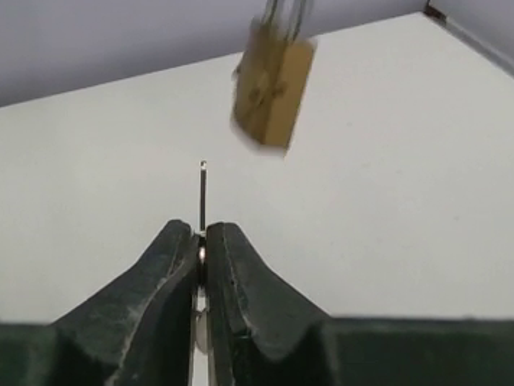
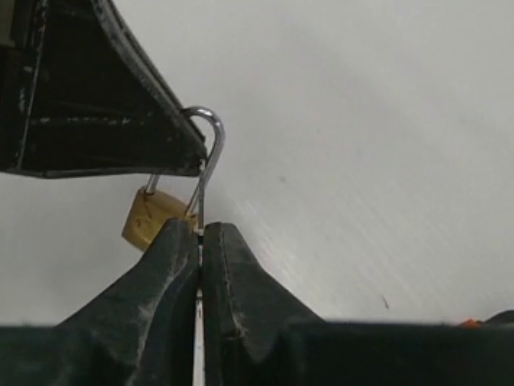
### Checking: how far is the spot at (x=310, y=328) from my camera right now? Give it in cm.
about 3.5 centimeters

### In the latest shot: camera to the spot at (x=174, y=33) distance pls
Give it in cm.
about 39.1 centimeters

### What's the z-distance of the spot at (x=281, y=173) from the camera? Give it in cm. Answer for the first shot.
about 59.1 centimeters

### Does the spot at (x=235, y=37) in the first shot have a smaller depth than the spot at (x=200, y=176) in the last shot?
nope

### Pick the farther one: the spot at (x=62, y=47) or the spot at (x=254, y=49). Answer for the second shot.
the spot at (x=254, y=49)

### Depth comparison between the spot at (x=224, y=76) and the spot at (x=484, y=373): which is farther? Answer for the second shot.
the spot at (x=224, y=76)

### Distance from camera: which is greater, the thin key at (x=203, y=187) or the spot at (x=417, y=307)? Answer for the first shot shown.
the thin key at (x=203, y=187)

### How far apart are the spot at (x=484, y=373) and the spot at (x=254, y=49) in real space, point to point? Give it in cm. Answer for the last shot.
about 36.5 centimeters

